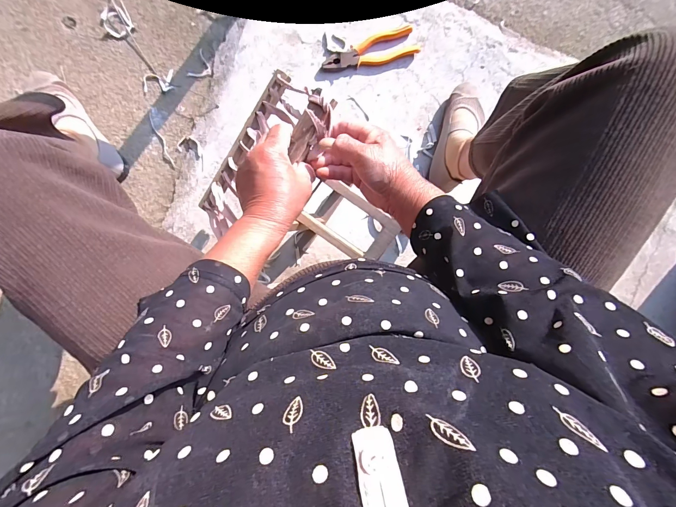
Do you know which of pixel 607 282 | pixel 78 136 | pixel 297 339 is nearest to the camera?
pixel 297 339

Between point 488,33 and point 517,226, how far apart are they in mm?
612

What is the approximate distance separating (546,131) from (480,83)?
0.495 meters

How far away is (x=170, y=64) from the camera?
66.1 cm

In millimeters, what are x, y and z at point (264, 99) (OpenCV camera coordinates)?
(-110, -229, 475)

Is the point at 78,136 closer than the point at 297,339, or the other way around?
the point at 297,339

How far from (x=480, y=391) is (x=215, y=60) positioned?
756 mm

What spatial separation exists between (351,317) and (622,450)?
0.146 metres

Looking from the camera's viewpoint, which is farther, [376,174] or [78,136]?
[78,136]

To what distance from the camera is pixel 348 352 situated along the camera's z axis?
19.6 centimetres

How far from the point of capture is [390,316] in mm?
222

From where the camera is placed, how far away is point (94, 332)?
287mm

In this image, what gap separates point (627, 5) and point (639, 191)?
82.1cm

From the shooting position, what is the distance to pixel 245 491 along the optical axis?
4.93 inches

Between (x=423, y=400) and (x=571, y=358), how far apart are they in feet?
0.330

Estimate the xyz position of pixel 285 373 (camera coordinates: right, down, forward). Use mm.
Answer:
(-31, 71, 190)

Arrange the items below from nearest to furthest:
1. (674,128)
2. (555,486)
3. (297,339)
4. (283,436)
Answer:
(555,486), (283,436), (297,339), (674,128)

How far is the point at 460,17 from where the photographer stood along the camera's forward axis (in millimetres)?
674

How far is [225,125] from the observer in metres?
0.652

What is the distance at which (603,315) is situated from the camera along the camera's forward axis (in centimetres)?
22.1

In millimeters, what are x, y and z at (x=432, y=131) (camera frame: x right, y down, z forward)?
(205, -265, 694)

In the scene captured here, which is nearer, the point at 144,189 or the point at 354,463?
the point at 354,463

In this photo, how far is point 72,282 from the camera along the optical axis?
0.281 m
